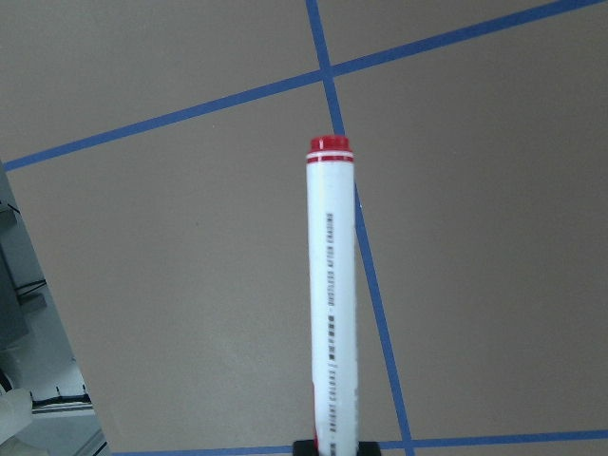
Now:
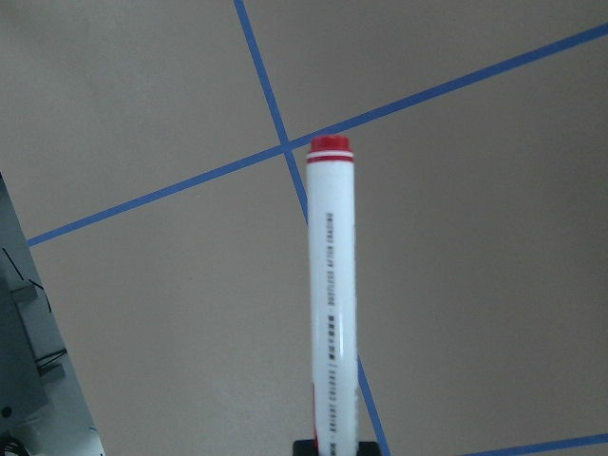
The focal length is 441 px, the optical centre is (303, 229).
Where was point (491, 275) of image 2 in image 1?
[557, 247]
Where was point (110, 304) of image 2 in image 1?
[102, 245]
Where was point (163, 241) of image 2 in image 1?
[168, 177]
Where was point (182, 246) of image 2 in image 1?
[191, 185]
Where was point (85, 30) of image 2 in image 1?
out of view
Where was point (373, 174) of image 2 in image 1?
[433, 116]
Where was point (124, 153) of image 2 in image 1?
[125, 65]
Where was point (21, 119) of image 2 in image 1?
out of view
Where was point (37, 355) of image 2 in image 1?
[17, 284]
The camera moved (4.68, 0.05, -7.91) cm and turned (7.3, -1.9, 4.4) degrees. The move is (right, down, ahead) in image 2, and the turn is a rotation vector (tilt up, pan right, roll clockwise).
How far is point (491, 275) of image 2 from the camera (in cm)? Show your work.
In image 1: (557, 247)
Lens distortion: small
Without the rotation = (557, 247) rotated by (-7.3, 1.9, -4.4) degrees = (583, 284)
Disparity in x = 583 - 491 = 92 px
Pixels from centre = 583 - 303 = 280 px
Depth = (focal length * move right - pixels from centre * move ahead) / disparity = (441 * 4.68 - 280 * (-7.91)) / 92 = (2063.88 - (-2214.8)) / 92 = 4278.68 / 92 = 46.5 cm
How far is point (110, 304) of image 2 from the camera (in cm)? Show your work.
In image 1: (102, 245)
Lens distortion: small
Without the rotation = (102, 245) rotated by (-7.3, 1.9, -4.4) degrees = (121, 316)
Disparity in y = 316 - 304 = 12 px
Pixels from centre = 316 - 229 = 87 px
Depth = (focal length * move down - pixels from centre * move ahead) / disparity = (441 * 0.05 - 87 * (-7.91)) / 12 = (22.05 - (-688.17)) / 12 = 710.22 / 12 = 59.2 cm
